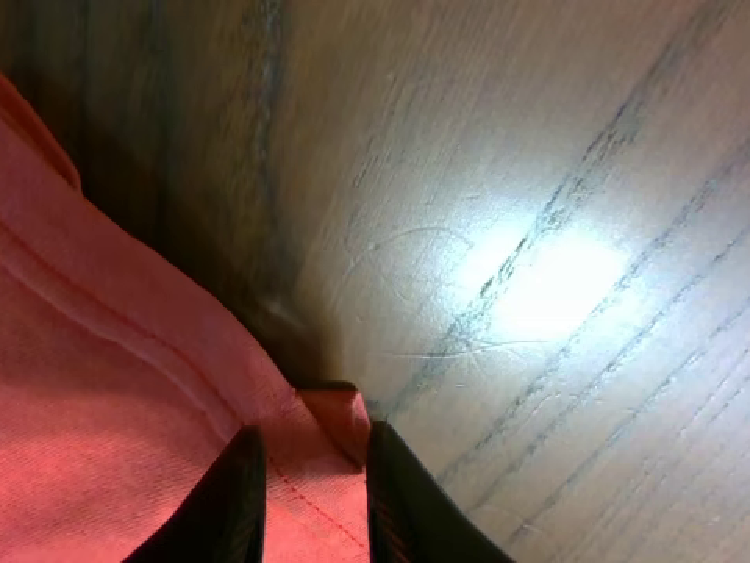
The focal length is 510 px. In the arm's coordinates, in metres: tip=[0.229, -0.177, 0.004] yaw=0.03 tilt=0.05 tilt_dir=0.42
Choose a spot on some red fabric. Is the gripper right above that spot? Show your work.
Red fabric: at (44, 380)
Going straight down, the gripper lands at: (311, 462)
Gap right in the picture ≈ -0.048 m
Gap up in the picture ≈ 0.016 m
Picture right, in the arm's axes = (cos(yaw), sin(yaw)) = (cos(0.03), sin(0.03)) = (1.000, 0.030)
Picture up, in the arm's axes = (-sin(yaw), cos(yaw)) = (-0.030, 1.000)
Move = gap right × picture right + gap up × picture up = -0.048 × (1.000, 0.030) + 0.016 × (-0.030, 1.000) = (-0.048, 0.015) m
Goal = tip + move = (0.229, -0.177) + (-0.048, 0.015) = (0.181, -0.162) m
Distance to move = √((-0.048)² + 0.015²) = 0.050 m
Lined up (within 0.02 m)? 0.050 ≥ 0.02, so no
